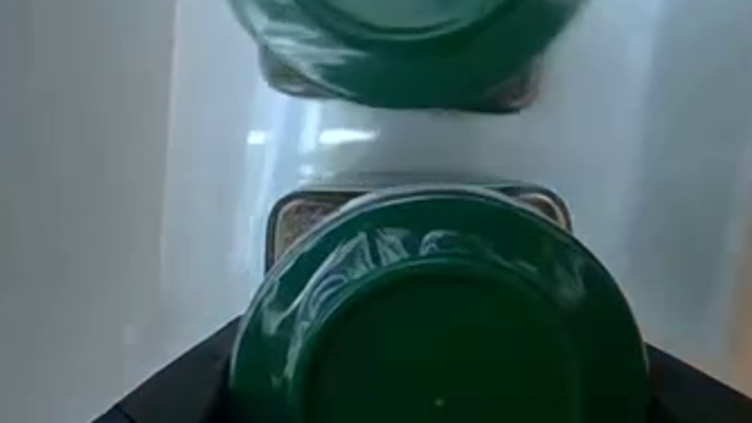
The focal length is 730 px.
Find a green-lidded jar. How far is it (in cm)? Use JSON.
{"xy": [442, 394], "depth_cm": 7.6}
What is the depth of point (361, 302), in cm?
7.4
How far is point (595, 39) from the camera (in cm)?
18.4
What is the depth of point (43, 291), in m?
0.15
